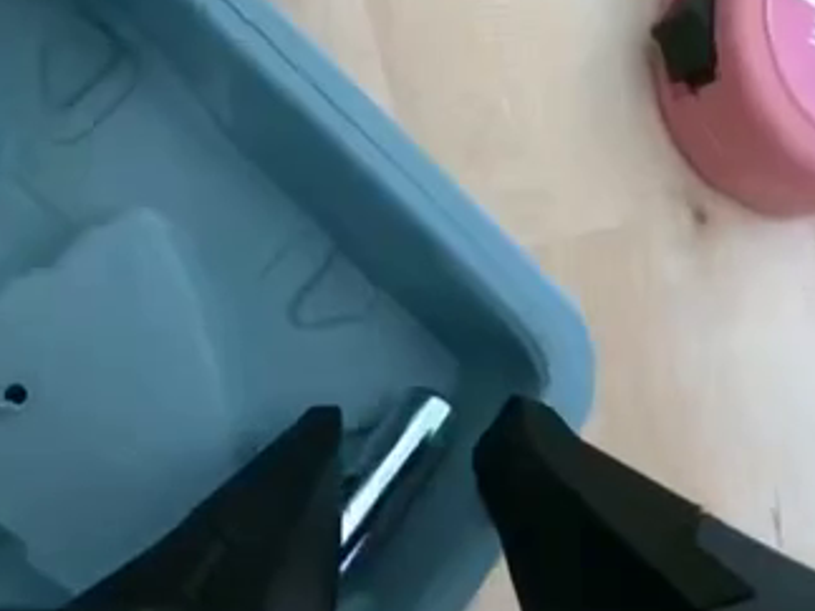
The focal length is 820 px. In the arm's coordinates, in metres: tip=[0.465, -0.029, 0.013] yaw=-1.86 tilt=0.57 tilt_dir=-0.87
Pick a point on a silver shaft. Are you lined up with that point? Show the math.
Silver shaft: at (404, 443)
Spot straight below the gripper: (408, 436)
Offset right in the image ≈ 0.000 m
Offset up in the image ≈ 0.000 m
Image right, in the arm's axes = (cos(yaw), sin(yaw)) = (cos(-1.86), sin(-1.86)) = (-0.285, -0.958)
Image up, in the arm's axes = (-sin(yaw), cos(yaw)) = (0.958, -0.285)
Move = offset right · image right + offset up · image up = 0.000 · (-0.285, -0.958) + 0.000 · (0.958, -0.285) = (0.000, 0.000) m
New position = tip + move = (0.465, -0.029) + (0.000, 0.000) = (0.465, -0.029) m
Length of the move = √(0.000² + 0.000²) = 0.000 m
Lined up (within 0.02 m)? 0.000 < 0.02, so yes
